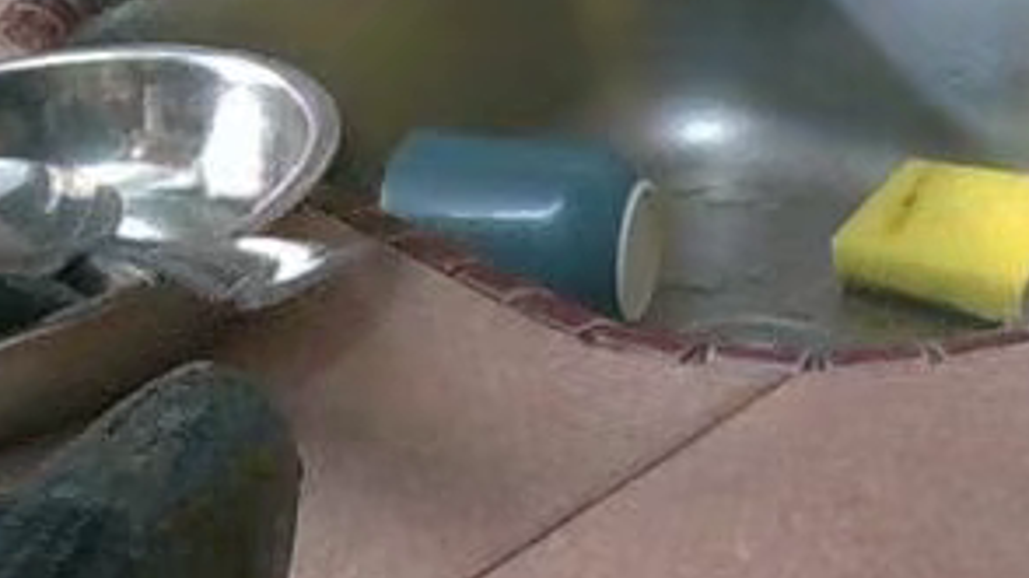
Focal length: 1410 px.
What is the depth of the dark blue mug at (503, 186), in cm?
51.4
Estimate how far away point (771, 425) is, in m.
0.227
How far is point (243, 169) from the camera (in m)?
0.298
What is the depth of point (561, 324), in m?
0.259
